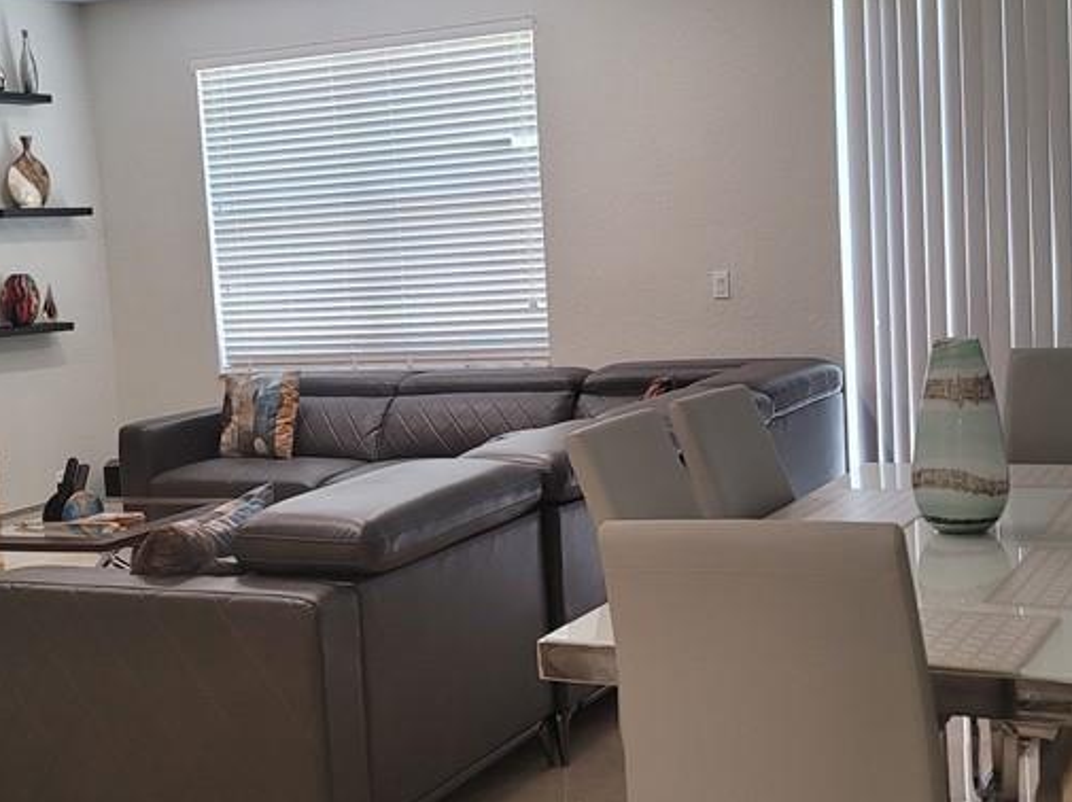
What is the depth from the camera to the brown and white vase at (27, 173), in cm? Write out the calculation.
Edge pixels: (25, 135), (24, 210)
Actual size parallel to the image plane ≈ 35.5 cm
Size in pixels = √((25 - 24)² + (210 - 135)²) = 75 px
Focal length ≈ 1570 px
Depth = focal length · actual size / size in pixels = 1570 · 35.5 / 75 = 743.1 cm
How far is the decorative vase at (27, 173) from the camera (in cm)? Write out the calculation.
Edge pixels: (27, 136), (23, 210)
Actual size parallel to the image plane ≈ 35.4 cm
Size in pixels = √((27 - 23)² + (210 - 136)²) = 74 px
Depth = focal length · actual size / size in pixels = 1570 · 35.4 / 74 = 751.1 cm
